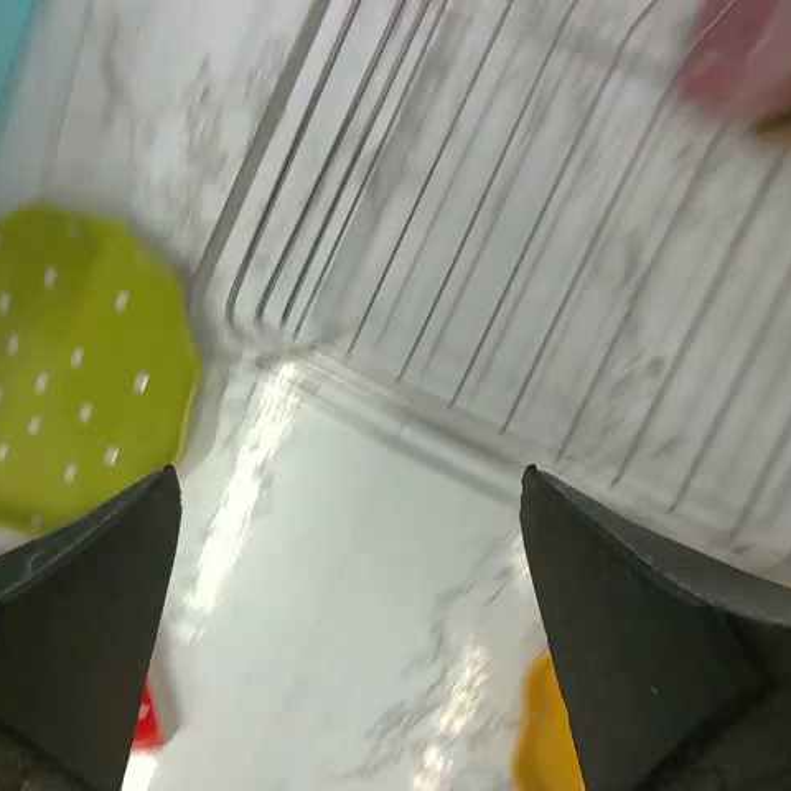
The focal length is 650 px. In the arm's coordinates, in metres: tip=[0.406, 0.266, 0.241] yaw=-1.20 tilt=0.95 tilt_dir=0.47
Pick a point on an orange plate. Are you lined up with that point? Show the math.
Orange plate: at (546, 745)
Spot straight below the gripper: (405, 463)
Error right in the picture ~ 0.073 m
Error up in the picture ~ -0.149 m
Picture right, in the arm's axes = (cos(yaw), sin(yaw)) = (cos(-1.20), sin(-1.20)) = (0.362, -0.932)
Picture up, in the arm's axes = (-sin(yaw), cos(yaw)) = (0.932, 0.362)
Move = error right * picture right + error up * picture up = 0.073 * (0.362, -0.932) + (-0.149) * (0.932, 0.362) = (-0.112, -0.122) m
Goal = tip + move = (0.406, 0.266) + (-0.112, -0.122) = (0.294, 0.144) m
Length of the move = sqrt((-0.112)**2 + (-0.122)**2) = 0.166 m
Lined up (within 0.02 m)? 0.166 >= 0.02, so no
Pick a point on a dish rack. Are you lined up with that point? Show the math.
Dish rack: at (575, 248)
Spot straight below the gripper: (405, 463)
Error right in the picture ~ 0.094 m
Error up in the picture ~ 0.115 m
Picture right, in the arm's axes = (cos(yaw), sin(yaw)) = (cos(-1.20), sin(-1.20)) = (0.362, -0.932)
Picture up, in the arm's axes = (-sin(yaw), cos(yaw)) = (0.932, 0.362)
Move = error right * picture right + error up * picture up = 0.094 * (0.362, -0.932) + 0.115 * (0.932, 0.362) = (0.141, -0.046) m
Goal = tip + move = (0.406, 0.266) + (0.141, -0.046) = (0.547, 0.220) m
Length of the move = sqrt(0.141**2 + (-0.046)**2) = 0.148 m
Lined up (within 0.02 m)? 0.148 >= 0.02, so no
